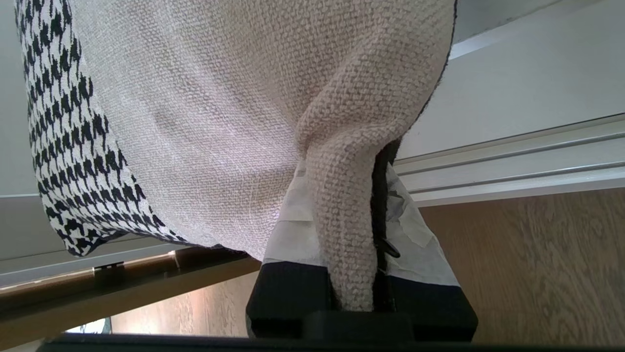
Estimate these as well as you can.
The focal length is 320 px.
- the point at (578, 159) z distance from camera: 46 cm.
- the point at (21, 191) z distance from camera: 44 cm.
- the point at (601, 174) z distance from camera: 45 cm.
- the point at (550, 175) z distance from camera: 48 cm.
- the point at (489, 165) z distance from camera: 54 cm.
